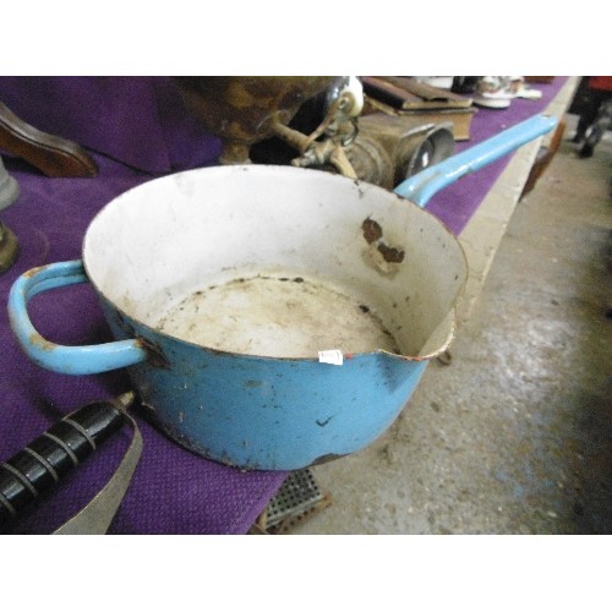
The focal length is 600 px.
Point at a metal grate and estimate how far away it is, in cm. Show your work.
Location: (293, 502)
Endpoints: (262, 529), (316, 482)
Size in pixels = √((316 − 262)² + (529 − 482)²) = 72 px
Real size ≈ 7.0 cm
Distance from the camera = focal length × real size ÷ size in pixels = 600 × 7.0 ÷ 72 = 58.3 cm
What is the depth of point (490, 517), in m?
0.61
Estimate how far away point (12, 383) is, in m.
0.39
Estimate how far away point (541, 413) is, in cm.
73.2
